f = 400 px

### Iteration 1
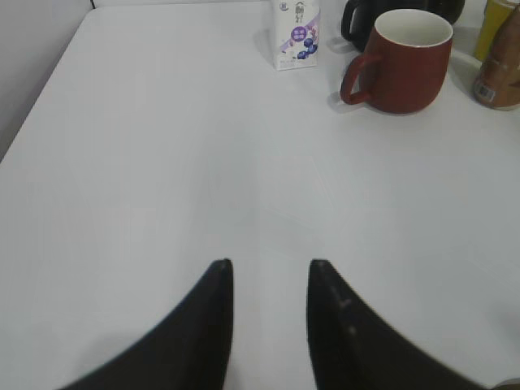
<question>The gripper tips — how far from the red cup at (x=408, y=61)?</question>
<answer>34.4 cm</answer>

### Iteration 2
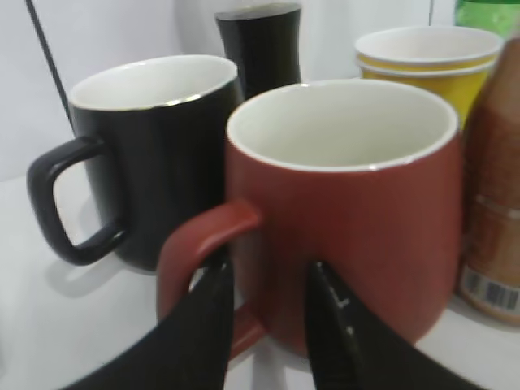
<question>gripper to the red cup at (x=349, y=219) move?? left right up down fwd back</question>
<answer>right: 2.3 cm, up: 2.2 cm and back: 0.0 cm</answer>
